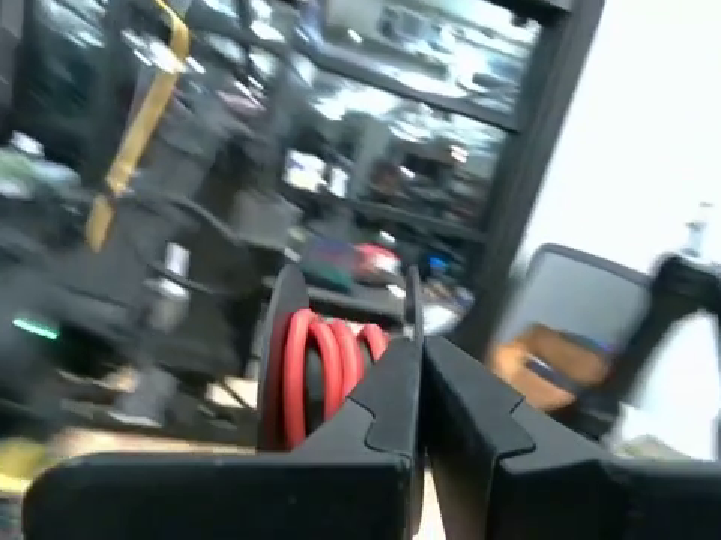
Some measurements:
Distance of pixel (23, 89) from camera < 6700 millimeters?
Yep.
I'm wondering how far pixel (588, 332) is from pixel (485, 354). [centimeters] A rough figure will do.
They're about 96 centimeters apart.
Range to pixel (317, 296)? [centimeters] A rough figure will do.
I'd say 103 centimeters.
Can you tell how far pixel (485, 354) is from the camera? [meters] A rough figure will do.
About 0.69 meters from the camera.
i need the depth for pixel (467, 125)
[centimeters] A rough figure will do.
Pixel (467, 125) sits about 360 centimeters away.
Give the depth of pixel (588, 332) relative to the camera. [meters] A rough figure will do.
I'd estimate 1.50 meters.
